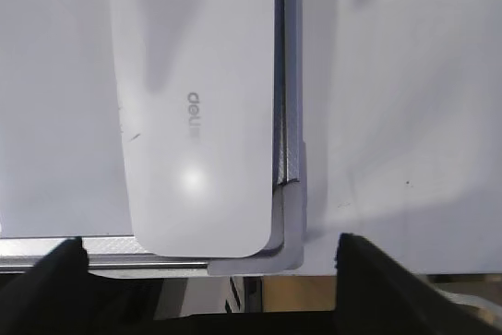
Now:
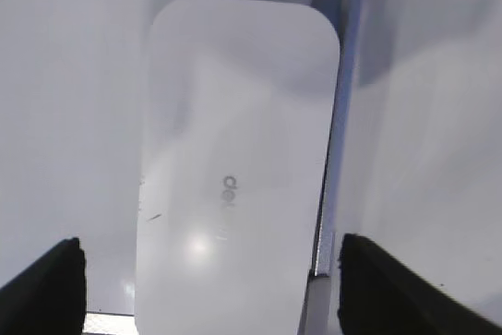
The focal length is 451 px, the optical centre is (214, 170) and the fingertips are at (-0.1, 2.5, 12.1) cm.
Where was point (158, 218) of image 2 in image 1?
[138, 137]
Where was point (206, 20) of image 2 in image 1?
out of view
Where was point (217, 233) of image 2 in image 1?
[189, 146]
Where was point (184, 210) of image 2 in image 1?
[158, 128]
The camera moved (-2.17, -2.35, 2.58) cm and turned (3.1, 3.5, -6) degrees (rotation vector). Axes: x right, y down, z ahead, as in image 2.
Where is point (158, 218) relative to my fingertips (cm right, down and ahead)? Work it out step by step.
Match in image 1: (138, 137)
Lens distortion: small
With the camera's turn undone = (138, 137) rotated by (-3.1, -3.5, 6) degrees = (112, 152)
Shift in y = 152 - 218 = -66 px
Pixels from centre = 152 - 170 = -18 px
Depth = (focal length · move down - pixels from centre · move ahead) / shift = (451 · (-2.35) - (-18) · 2.58) / (-66) = (-1059.85 - (-46.44)) / (-66) = -1013.41 / (-66) = 15.4 cm
Right of the camera = (x - centre x) · depth / focal length = (158 - 214) · 15.4 / 451 = -1.9 cm
Down from the camera = (y - centre y) · depth / focal length = (218 - 170) · 15.4 / 451 = 1.6 cm
From the fingertips = (right, down, depth) - fingertips = (-1.9, 1.6, 15.4) - (-0.1, 2.5, 12.1) = (-1.8, -0.9, 3.3) cm
Between the fingers? no
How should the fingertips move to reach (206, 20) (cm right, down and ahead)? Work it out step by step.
Match in image 1: out of view, so can't triangulate
Depth ≈ 15.0 cm
Right of the camera = (x - centre x) · depth / focal length = (206 - 214) · 15.0 / 451 = -0.3 cm
Down from the camera = (y - centre y) · depth / focal length = (20 - 170) · 15.0 / 451 = -5.0 cm
From the fingertips = (right, down, depth) - fingertips = (-0.3, -5.0, 15.0) - (-0.1, 2.5, 12.1) = (-0.2, -7.5, 2.9) cm
Between the fingers? no
